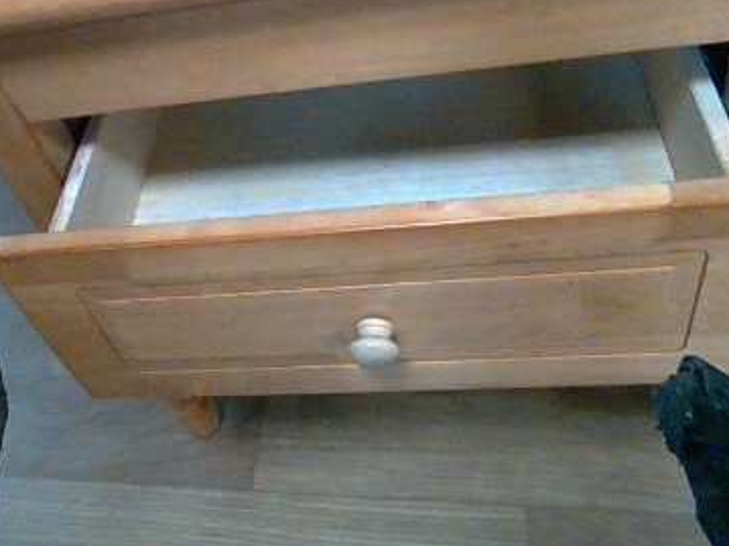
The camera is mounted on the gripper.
the drawer near (559,224) separation from fingertips (inches):
9.9
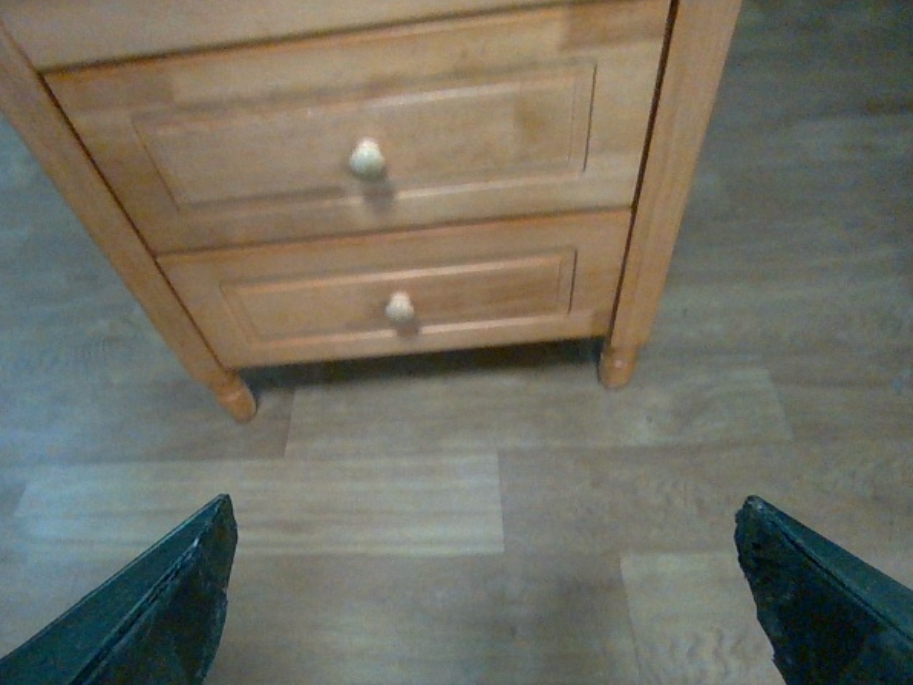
the drawer near (503,114) separation from fingertips (inches):
13.5
